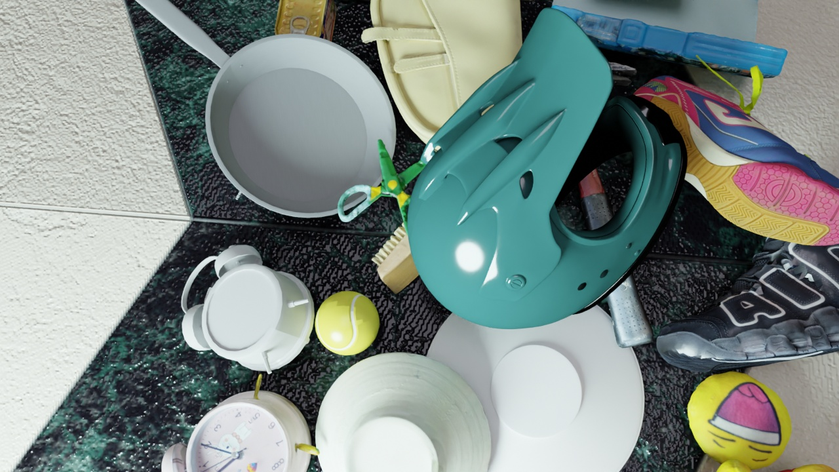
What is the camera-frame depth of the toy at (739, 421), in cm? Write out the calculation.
Opposite edges: (688, 420), (791, 420)
Physical span across the view ≈ 10.1 cm
Span in pixels = 791 − 688 = 103 px
Focal length ≈ 600 px
Distance = focal length × physical span ÷ span in pixels = 600 × 10.1 ÷ 103 = 58.8 cm
